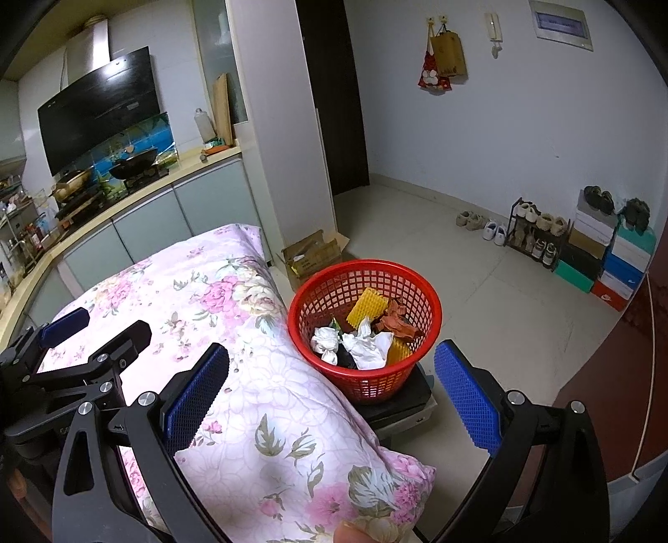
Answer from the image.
Compared with the spot at pixel <123, 284>, is the spot at pixel <492, 99> closer to the camera?
no
Checking: how far is the spot at pixel <256, 97> from the spot at pixel <426, 106>? No need to be exact.
~55in
what's the real distance the spot at pixel <492, 99> to the spot at pixel <524, 121>
No need to be exact.
~10in
For this image, is the spot at pixel <426, 106> less than 32in away from the camera?
no
distance camera the spot at pixel <524, 121>
No need to be exact.
~41in
Tell me by how much the spot at pixel <498, 320> is farther from the camera than the spot at pixel <185, 453>. No need to be exact.
~33in
